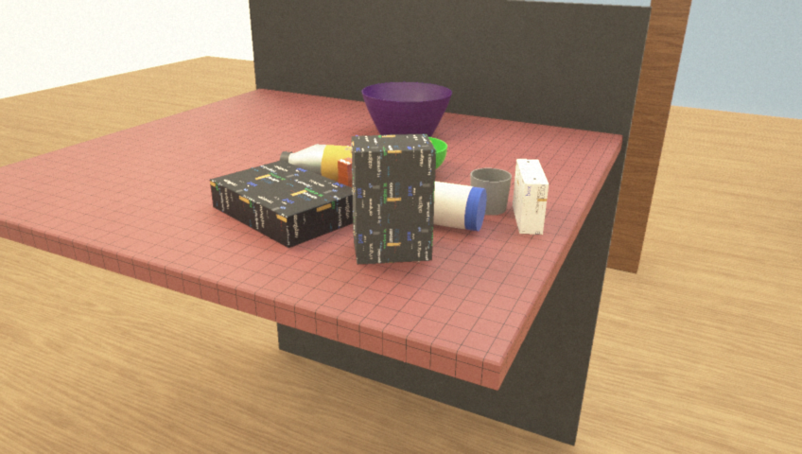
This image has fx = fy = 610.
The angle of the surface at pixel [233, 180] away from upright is 90°.
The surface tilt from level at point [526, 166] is 1°.
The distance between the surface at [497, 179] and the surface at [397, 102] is 11.4 inches.
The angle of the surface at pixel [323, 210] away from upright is 1°.
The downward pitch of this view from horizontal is 25°.
